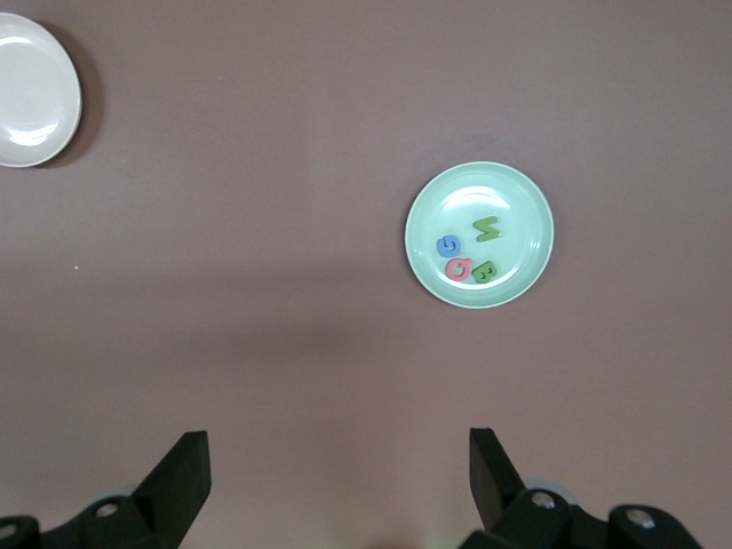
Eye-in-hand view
The mint green plate located at (478, 235) has a depth from the camera of 61.5 cm.
Side to side, the width of the mint green plate located at (478, 235) is about 19.7 cm.
